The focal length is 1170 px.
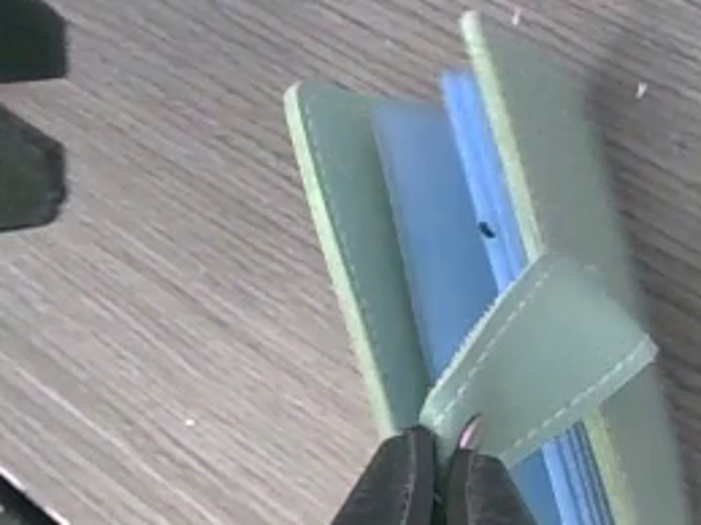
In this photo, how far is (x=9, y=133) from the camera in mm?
172

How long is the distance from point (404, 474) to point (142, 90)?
0.687 ft

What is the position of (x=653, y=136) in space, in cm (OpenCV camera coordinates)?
(6.6, -2.7, 24.9)

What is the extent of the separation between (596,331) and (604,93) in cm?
11.1

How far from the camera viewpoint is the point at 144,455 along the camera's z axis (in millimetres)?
312

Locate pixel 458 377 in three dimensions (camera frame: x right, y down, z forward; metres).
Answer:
(0.014, 0.015, 0.148)

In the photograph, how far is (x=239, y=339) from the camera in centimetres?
29.9

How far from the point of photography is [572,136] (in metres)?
0.234

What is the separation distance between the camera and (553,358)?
0.154 m

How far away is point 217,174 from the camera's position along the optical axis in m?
0.305

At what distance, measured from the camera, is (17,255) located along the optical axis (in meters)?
0.337

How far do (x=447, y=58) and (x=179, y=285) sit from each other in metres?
0.092

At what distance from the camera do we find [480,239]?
0.197 m

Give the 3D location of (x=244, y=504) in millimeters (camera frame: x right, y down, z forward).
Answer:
(-26, 61, 296)

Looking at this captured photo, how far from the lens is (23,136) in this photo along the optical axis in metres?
0.173

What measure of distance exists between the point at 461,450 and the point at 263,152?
17.0cm
